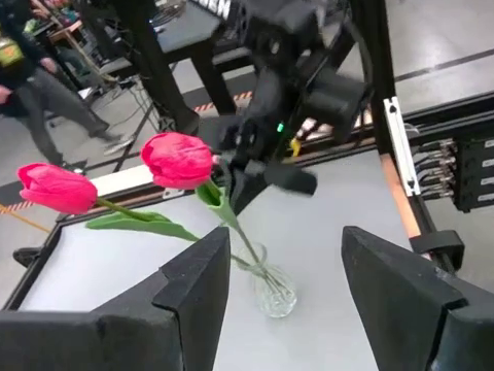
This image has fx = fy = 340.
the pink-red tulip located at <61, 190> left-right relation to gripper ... left
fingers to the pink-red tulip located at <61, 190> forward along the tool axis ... 0.054 metres
